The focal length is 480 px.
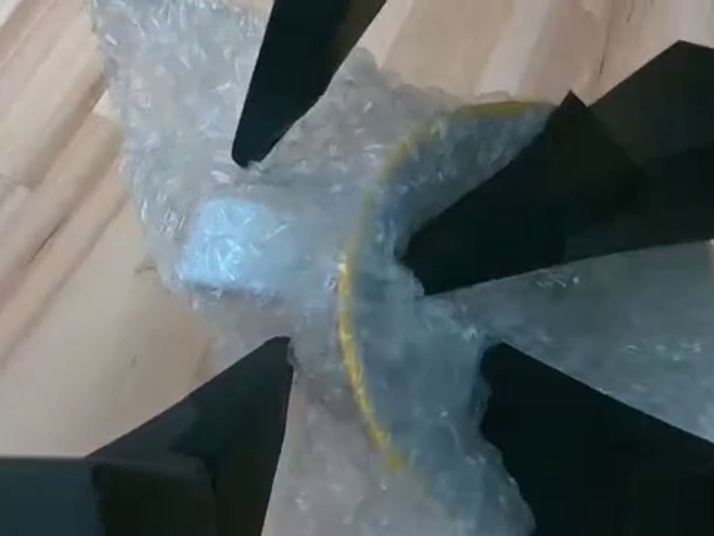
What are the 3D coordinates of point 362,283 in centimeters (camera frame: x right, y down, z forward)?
(0.1, 0.3, 10.6)

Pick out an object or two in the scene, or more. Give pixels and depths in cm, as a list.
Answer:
- white tape strip (232, 246): 12.0 cm

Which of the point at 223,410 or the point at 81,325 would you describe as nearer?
the point at 223,410

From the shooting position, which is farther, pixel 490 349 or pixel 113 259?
pixel 113 259

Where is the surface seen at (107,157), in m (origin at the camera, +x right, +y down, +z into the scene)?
(-0.077, -0.034, 0.144)

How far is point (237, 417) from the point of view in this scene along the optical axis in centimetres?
6.6

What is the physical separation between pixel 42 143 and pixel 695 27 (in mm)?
267

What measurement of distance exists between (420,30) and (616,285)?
0.385ft

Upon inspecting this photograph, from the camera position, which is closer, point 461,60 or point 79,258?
point 79,258

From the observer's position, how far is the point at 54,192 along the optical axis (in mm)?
138

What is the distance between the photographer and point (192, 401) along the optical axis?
0.070 metres

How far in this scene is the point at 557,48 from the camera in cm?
19.7

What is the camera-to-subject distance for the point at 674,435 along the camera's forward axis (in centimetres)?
6.5

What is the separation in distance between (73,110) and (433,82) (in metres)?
0.124

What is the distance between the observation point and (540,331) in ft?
0.390

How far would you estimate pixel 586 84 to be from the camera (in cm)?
20.0

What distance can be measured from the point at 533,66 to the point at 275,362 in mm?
166

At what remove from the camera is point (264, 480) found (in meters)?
0.080
